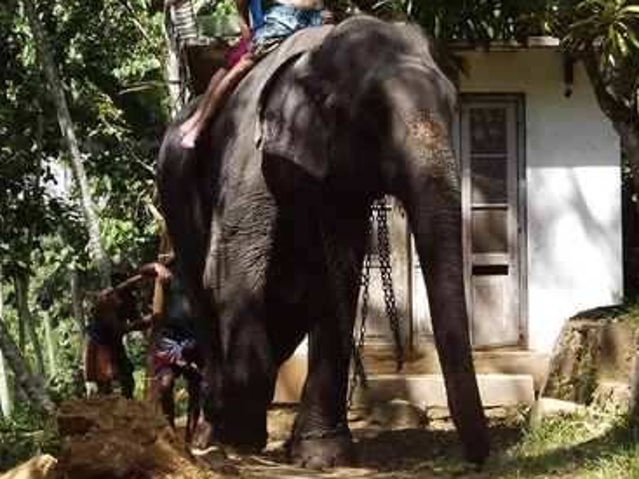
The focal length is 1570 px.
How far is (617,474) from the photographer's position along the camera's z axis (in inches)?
300

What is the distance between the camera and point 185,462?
22.6 feet

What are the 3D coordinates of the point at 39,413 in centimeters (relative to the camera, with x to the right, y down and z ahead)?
(-235, 146, 1326)

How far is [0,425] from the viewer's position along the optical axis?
498 inches

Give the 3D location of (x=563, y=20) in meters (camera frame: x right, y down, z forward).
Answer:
(1.74, -1.57, 11.20)

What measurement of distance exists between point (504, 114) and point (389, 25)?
473 centimetres

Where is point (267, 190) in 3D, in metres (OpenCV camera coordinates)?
(-0.30, -0.28, 9.01)

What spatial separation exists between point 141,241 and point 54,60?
3.28m

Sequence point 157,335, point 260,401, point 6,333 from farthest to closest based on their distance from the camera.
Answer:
point 6,333 → point 157,335 → point 260,401

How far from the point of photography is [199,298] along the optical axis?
1025 centimetres

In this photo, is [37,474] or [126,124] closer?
[37,474]

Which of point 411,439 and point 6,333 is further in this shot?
point 6,333

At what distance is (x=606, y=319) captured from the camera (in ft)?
32.9

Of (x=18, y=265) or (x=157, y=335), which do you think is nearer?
(x=157, y=335)

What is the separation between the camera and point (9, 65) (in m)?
17.1

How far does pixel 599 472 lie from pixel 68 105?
1136 cm

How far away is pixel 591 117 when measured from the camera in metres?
13.3

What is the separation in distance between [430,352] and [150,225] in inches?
310

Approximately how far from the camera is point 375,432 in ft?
37.6

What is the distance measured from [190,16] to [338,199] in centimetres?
614

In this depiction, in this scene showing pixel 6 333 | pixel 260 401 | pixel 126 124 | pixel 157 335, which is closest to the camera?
pixel 260 401

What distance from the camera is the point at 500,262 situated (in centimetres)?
1328

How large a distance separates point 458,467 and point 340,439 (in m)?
0.93
